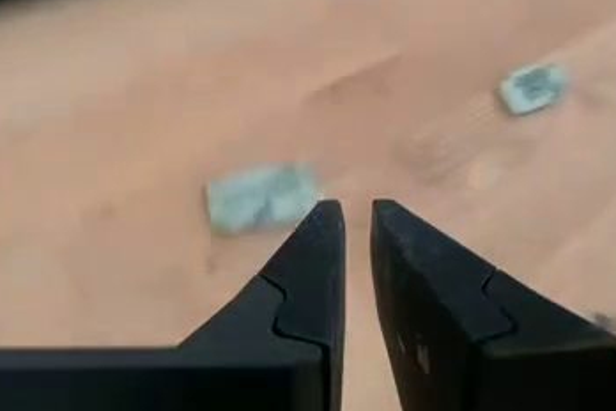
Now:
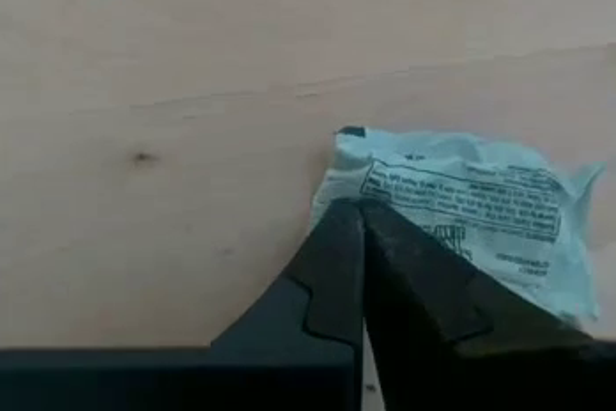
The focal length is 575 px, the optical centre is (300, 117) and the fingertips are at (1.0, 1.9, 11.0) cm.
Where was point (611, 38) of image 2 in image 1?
[306, 90]
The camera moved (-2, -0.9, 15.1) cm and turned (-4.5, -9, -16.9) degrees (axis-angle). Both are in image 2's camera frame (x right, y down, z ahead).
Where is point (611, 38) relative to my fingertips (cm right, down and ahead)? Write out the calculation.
Match in image 1: (306, 90)
Lens distortion: small
With the camera's turn undone = (306, 90) rotated by (4.5, 9, 16.9) degrees = (411, 61)
Parallax in x = 411 - 611 = -200 px
Pixels from centre = 411 - 300 = 111 px
Depth = (focal length * move right - pixels from centre * move ahead) / parallax = (575 * (-2) - 111 * 15.1) / (-200) = (-1150 - 1676.1) / (-200) = -2826.1 / (-200) = 14.1 cm
Right of the camera = (x - centre x) * depth / focal length = (611 - 300) * 14.1 / 575 = 7.6 cm
Down from the camera = (y - centre y) * depth / focal length = (38 - 117) * 14.1 / 575 = -1.9 cm
From the fingertips = (right, down, depth) - fingertips = (7.6, -1.9, 14.1) - (1.0, 1.9, 11.0) = (6.6, -3.8, 3.1) cm
Would closing now pinch that exact spot? no
